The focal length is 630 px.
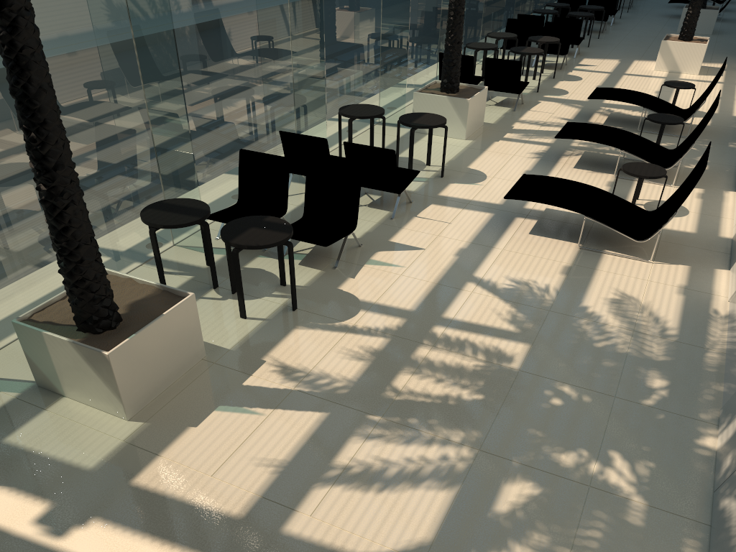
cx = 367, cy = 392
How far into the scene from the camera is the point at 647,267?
711 cm

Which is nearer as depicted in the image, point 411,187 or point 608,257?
point 608,257

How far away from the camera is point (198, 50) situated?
686cm

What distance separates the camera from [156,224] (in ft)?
19.7

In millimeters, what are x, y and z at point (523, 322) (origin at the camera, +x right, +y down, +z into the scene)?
(1533, -692, 6173)

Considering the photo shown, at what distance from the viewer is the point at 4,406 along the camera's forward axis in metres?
5.07

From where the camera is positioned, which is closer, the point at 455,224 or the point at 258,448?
the point at 258,448

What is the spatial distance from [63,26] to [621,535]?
6.03 m

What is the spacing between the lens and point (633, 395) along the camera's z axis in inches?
208

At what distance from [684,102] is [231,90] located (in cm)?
995

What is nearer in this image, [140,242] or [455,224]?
[140,242]

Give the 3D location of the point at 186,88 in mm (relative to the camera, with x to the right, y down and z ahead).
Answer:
(-1984, -3330, 6851)

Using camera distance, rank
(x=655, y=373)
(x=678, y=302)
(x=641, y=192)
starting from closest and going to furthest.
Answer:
(x=655, y=373)
(x=678, y=302)
(x=641, y=192)

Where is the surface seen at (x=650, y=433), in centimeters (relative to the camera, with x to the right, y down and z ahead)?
(222, 32, 492)

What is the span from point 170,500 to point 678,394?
13.7 ft

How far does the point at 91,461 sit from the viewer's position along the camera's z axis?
181 inches

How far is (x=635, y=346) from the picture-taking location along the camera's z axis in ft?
19.3

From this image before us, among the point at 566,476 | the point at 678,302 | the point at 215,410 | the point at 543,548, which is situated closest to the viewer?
the point at 543,548

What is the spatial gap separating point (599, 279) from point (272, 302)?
356 cm

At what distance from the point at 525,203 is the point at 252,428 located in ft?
18.1

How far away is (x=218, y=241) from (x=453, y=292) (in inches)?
115

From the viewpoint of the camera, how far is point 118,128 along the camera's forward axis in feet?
20.3

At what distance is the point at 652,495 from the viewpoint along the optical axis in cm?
441
